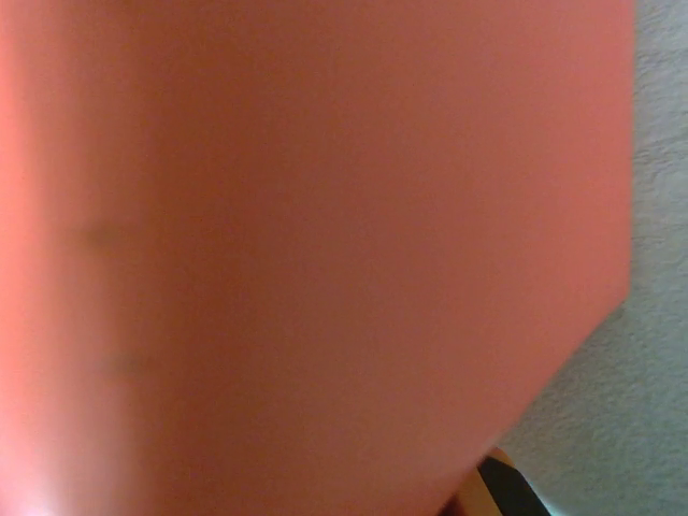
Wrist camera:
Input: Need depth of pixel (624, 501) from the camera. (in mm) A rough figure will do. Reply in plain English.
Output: I'd estimate 70 millimetres.
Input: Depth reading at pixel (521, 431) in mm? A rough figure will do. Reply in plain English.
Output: I'd say 82 millimetres.
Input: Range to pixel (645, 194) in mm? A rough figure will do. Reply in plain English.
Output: That's 60 millimetres.
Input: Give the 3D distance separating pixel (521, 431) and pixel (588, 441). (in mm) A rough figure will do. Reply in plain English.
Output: approx 12 millimetres
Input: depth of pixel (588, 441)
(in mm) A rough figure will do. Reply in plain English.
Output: Close to 73 millimetres.
